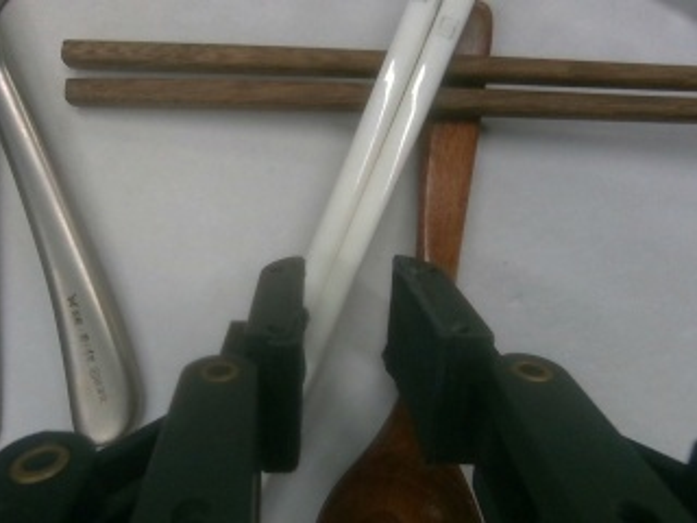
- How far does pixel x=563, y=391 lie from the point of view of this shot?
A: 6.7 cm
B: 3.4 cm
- A
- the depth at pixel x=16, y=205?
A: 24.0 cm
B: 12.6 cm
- B
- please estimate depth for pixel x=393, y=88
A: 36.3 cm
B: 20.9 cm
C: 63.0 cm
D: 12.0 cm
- D
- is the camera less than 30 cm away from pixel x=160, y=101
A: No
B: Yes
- B
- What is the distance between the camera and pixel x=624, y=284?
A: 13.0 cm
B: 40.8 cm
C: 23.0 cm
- A
